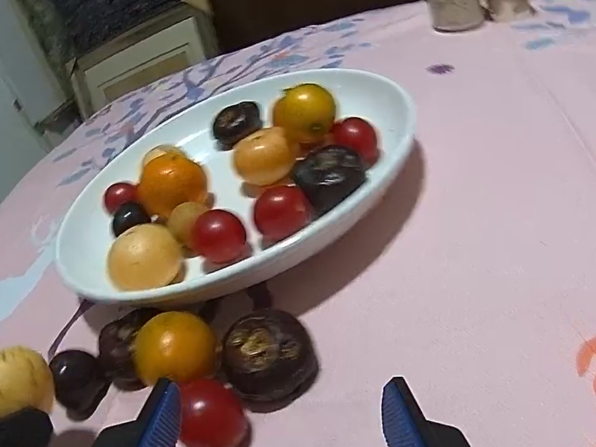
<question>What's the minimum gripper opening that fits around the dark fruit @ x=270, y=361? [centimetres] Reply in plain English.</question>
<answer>I'd put it at 3.6cm.</answer>
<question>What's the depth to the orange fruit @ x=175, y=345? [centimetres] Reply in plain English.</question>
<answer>It's 17.2cm away.</answer>
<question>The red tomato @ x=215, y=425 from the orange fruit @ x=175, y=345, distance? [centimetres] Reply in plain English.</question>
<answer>It's about 4.0cm.</answer>
